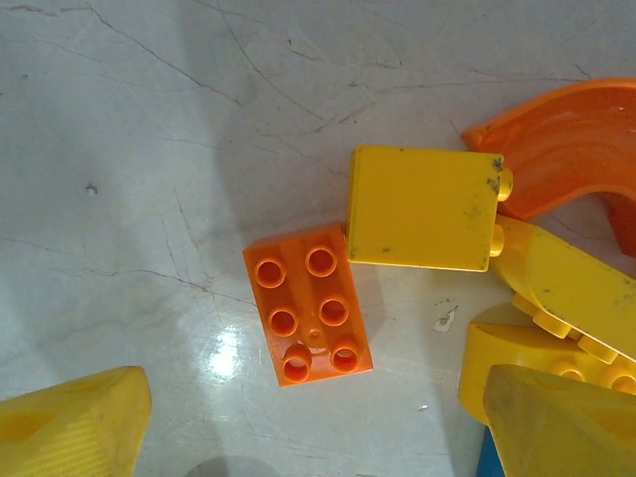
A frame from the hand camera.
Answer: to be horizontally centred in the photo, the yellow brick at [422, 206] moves left.
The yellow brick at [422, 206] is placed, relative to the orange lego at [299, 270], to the right in this shot.
